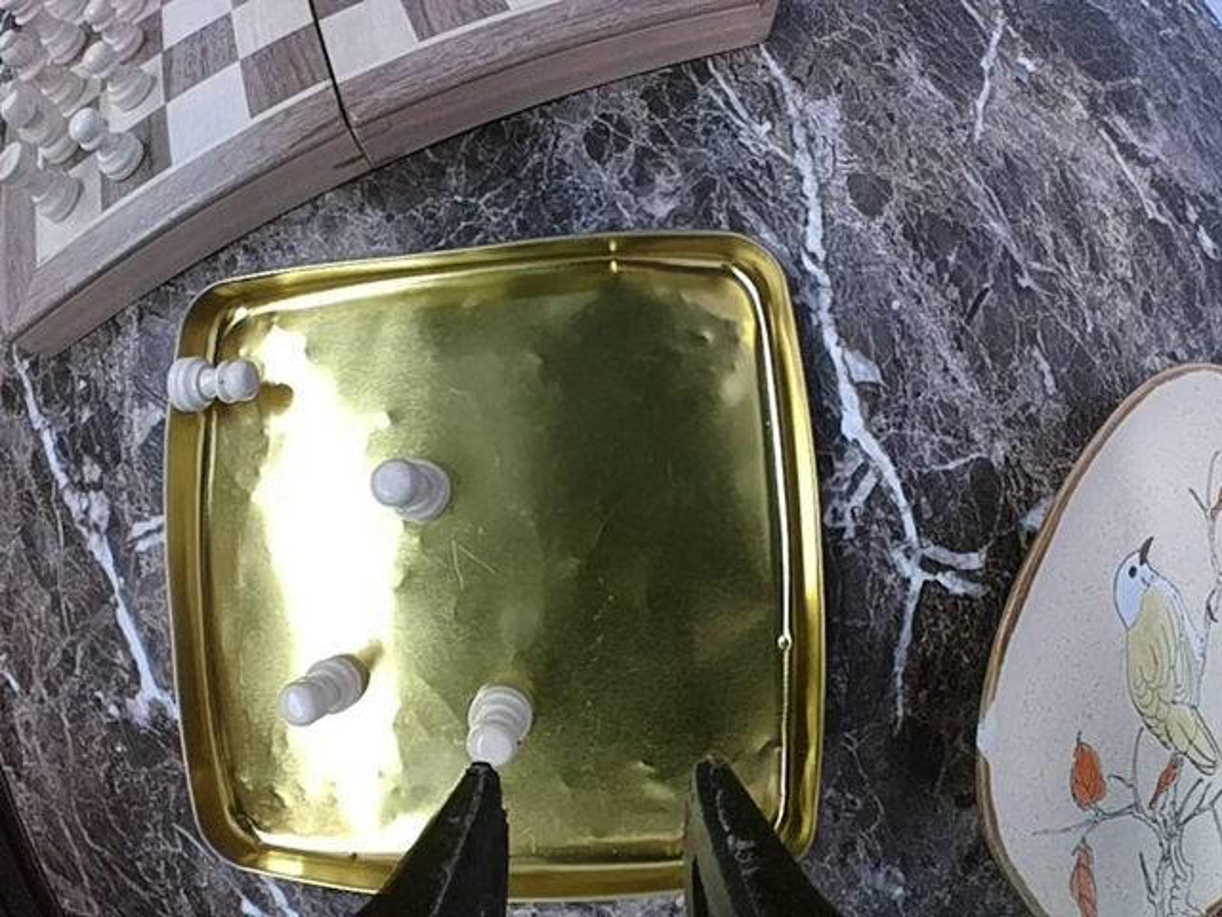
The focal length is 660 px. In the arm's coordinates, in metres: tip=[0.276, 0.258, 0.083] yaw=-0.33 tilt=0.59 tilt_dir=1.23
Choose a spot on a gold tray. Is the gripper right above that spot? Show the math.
Gold tray: at (604, 392)
Spot straight below the gripper: (595, 700)
Error right in the image ~ 0.003 m
Error up in the image ~ 0.080 m
Image right, in the arm's axes = (cos(yaw), sin(yaw)) = (cos(-0.33), sin(-0.33)) = (0.946, -0.324)
Image up, in the arm's axes = (-sin(yaw), cos(yaw)) = (0.324, 0.946)
Move = error right * image right + error up * image up = 0.003 * (0.946, -0.324) + 0.080 * (0.324, 0.946) = (0.029, 0.075) m
New position = tip + move = (0.276, 0.258) + (0.029, 0.075) = (0.305, 0.333) m
Length of the move = sqrt(0.029**2 + 0.075**2) = 0.080 m
Lined up (within 0.02 m)? 0.080 >= 0.02, so no
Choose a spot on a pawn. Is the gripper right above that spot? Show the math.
Pawn: at (52, 190)
Spot straight below the gripper: (595, 700)
Error right in the image ~ -0.178 m
Error up in the image ~ 0.148 m
Image right, in the arm's axes = (cos(yaw), sin(yaw)) = (cos(-0.33), sin(-0.33)) = (0.946, -0.324)
Image up, in the arm's axes = (-sin(yaw), cos(yaw)) = (0.324, 0.946)
Move = error right * image right + error up * image up = -0.178 * (0.946, -0.324) + 0.148 * (0.324, 0.946) = (-0.120, 0.198) m
New position = tip + move = (0.276, 0.258) + (-0.120, 0.198) = (0.156, 0.456) m
Length of the move = sqrt((-0.120)**2 + 0.198**2) = 0.232 m
Lined up (within 0.02 m)? 0.232 >= 0.02, so no
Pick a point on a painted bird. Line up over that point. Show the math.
Painted bird: at (1156, 625)
Spot straight below the gripper: (595, 700)
Error right in the image ~ 0.182 m
Error up in the image ~ 0.005 m
Image right, in the arm's axes = (cos(yaw), sin(yaw)) = (cos(-0.33), sin(-0.33)) = (0.946, -0.324)
Image up, in the arm's axes = (-sin(yaw), cos(yaw)) = (0.324, 0.946)
Move = error right * image right + error up * image up = 0.182 * (0.946, -0.324) + 0.005 * (0.324, 0.946) = (0.174, -0.054) m
New position = tip + move = (0.276, 0.258) + (0.174, -0.054) = (0.450, 0.204) m
Length of the move = sqrt(0.174**2 + (-0.054)**2) = 0.182 m
Lined up before moving (within 0.02 m)? 0.182 >= 0.02, so no
